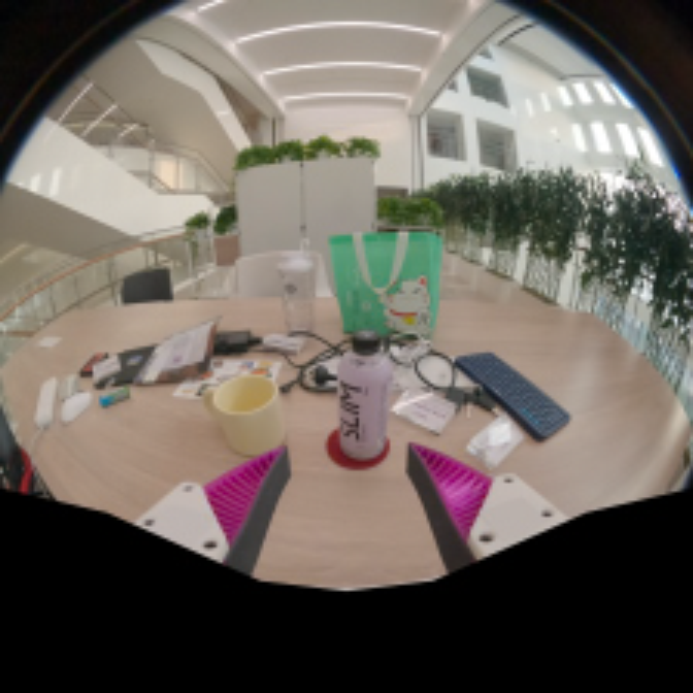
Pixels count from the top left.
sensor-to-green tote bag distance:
597 millimetres
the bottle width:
54 millimetres
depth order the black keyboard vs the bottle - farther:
The black keyboard
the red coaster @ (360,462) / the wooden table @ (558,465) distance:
313 millimetres
